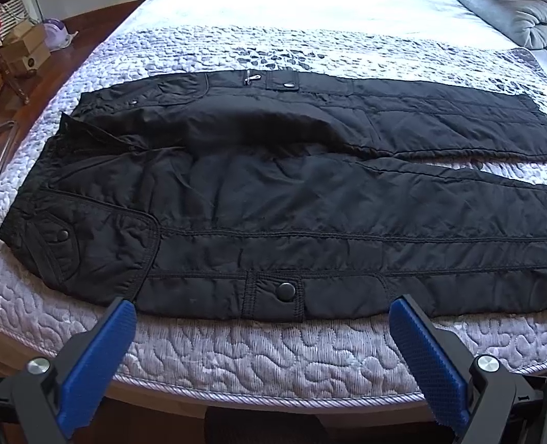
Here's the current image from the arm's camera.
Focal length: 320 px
### the bed at (289, 352) or the black quilted pants at (304, 187) nearer to camera
(A) the bed (B) the black quilted pants
A

### Which sits closer to the camera, the point at (7, 254) or the point at (489, 18), in this frame?
(A) the point at (489, 18) (B) the point at (7, 254)
B

### For this image, is the camera closer to the point at (386, 82) or not, when compared with the point at (68, 208)?
(A) Yes (B) No
B

### More than 1 metre between the camera and the point at (235, 32)?
(A) No (B) Yes
A

